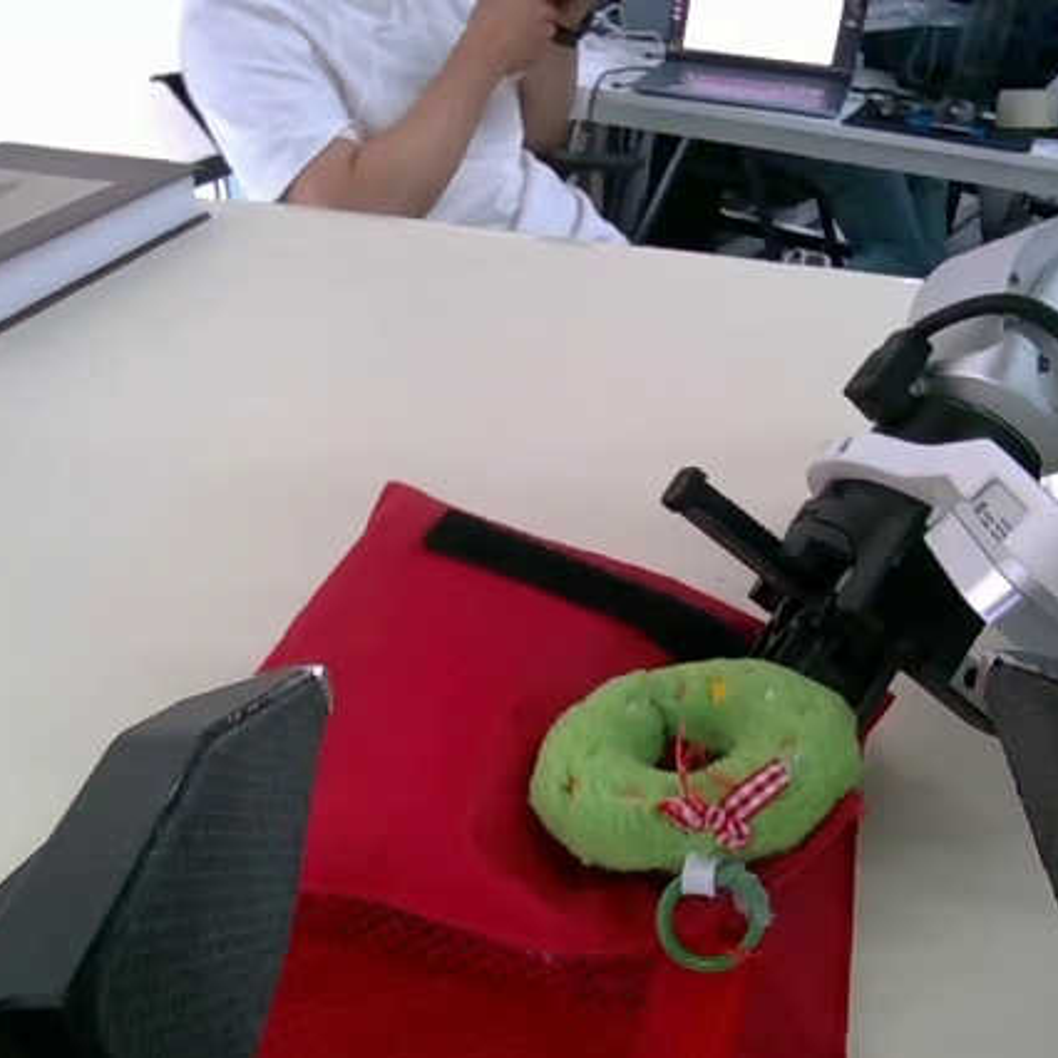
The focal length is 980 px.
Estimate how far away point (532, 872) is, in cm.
21.6
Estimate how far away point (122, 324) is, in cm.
53.6
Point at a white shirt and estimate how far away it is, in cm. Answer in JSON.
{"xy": [396, 103], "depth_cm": 104.6}
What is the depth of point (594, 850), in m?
0.20
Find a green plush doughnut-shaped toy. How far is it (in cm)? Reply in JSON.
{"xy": [629, 773], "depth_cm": 20.6}
